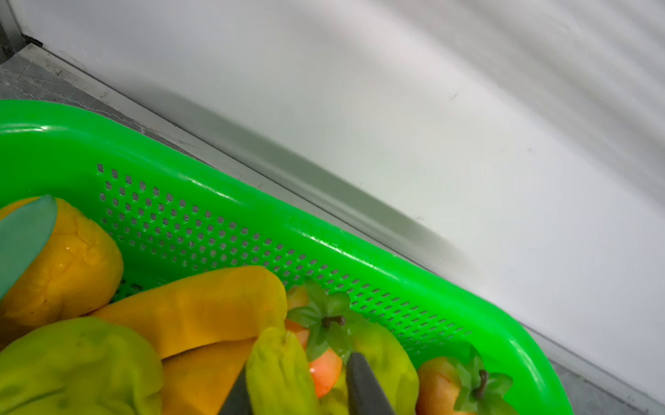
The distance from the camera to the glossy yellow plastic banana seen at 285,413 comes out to 66 mm.
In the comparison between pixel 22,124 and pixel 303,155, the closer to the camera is pixel 22,124.
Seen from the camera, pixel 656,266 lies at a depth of 270 mm.
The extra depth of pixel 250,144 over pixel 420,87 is 69 mm.
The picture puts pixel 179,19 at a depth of 193 mm.
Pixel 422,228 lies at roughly 297 mm from the camera.
